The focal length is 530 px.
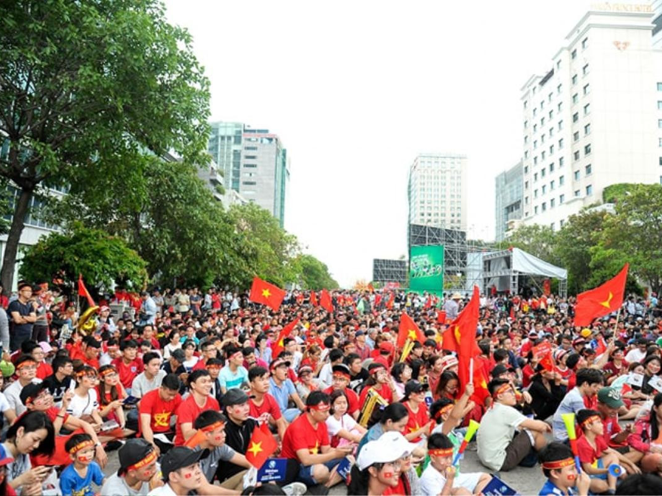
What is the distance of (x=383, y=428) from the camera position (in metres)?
4.98

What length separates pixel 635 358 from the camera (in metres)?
9.95

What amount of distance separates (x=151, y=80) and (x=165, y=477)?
10.6 meters

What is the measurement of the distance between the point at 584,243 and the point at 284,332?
1189 inches

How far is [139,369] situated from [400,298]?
29.9 meters

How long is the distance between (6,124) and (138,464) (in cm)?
1181

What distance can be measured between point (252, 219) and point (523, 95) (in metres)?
42.9

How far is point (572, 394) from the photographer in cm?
608

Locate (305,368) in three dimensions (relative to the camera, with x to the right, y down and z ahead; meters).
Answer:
(-0.35, 1.67, 7.34)

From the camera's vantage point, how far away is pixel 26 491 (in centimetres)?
382

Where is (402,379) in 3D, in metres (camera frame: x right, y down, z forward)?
(1.05, 1.93, 7.73)

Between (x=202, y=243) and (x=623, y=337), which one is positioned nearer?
(x=623, y=337)

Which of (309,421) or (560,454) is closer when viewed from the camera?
(560,454)

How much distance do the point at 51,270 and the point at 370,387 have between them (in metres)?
11.9

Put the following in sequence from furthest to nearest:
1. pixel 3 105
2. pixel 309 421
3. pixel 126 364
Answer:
1. pixel 3 105
2. pixel 126 364
3. pixel 309 421

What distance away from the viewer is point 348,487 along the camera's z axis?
13.3ft

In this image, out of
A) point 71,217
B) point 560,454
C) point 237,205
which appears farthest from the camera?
point 237,205

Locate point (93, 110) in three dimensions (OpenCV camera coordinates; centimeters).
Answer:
(-560, -325, 1260)

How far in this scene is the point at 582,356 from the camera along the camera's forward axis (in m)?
8.91

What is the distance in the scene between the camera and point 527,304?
2580 cm

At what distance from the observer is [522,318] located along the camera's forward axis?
20.0 metres

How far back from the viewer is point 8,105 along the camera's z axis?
12.8 meters

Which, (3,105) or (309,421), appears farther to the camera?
(3,105)
